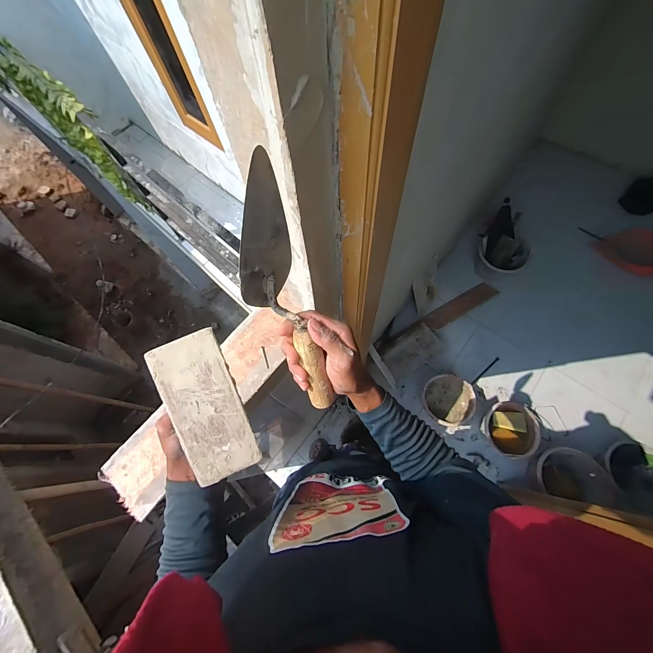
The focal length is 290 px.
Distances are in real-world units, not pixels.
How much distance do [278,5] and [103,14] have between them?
7.941 ft

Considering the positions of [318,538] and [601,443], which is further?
[601,443]

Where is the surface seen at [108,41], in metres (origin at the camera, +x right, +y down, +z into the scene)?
(-1.352, -1.770, 1.796)

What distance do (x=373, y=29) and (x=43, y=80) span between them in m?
2.261

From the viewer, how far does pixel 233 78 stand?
0.245 metres

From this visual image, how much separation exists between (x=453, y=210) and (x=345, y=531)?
4.667ft

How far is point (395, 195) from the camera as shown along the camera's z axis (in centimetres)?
40.1

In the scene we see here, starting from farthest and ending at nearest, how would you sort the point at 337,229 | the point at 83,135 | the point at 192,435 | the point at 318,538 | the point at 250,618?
the point at 83,135, the point at 337,229, the point at 192,435, the point at 318,538, the point at 250,618

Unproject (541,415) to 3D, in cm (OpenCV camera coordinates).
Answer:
(101.4, 42.2, 136.8)

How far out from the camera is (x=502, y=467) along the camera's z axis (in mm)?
1278

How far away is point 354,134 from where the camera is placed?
0.940 ft

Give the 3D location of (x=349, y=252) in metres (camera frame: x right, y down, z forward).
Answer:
(0.036, -0.119, 0.463)

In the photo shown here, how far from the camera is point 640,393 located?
131.3 centimetres

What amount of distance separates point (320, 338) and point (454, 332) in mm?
1491

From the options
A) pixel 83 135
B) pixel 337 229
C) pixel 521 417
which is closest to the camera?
pixel 337 229

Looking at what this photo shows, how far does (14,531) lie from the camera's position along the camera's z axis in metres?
1.308

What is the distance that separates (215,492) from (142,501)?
196 mm

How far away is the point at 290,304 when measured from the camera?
0.631 meters

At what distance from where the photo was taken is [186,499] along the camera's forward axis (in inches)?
15.34

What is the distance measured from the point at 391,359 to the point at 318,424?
507 mm

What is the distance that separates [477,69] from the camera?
66.6cm

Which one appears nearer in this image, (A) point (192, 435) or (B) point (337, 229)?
(A) point (192, 435)

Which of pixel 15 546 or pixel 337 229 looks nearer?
pixel 337 229
